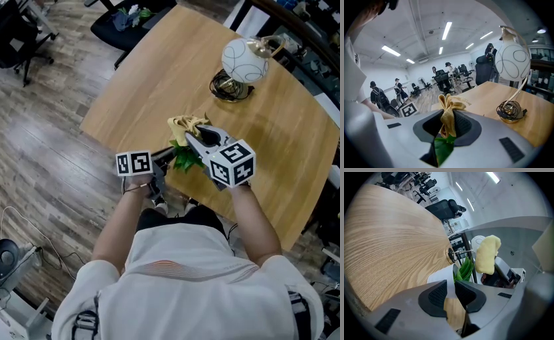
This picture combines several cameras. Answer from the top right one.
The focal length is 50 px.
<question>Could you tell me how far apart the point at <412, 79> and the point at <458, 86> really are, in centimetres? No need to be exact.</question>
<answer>481 cm.</answer>
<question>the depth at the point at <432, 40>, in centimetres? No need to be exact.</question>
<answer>275 cm.</answer>
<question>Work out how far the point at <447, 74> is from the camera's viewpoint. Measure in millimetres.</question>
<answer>1682 mm.</answer>
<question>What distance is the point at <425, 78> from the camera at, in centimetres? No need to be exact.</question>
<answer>489 cm.</answer>
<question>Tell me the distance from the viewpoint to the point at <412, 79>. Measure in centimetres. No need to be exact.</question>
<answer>462 cm.</answer>
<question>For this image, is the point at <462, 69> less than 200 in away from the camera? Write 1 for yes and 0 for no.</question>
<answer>1</answer>
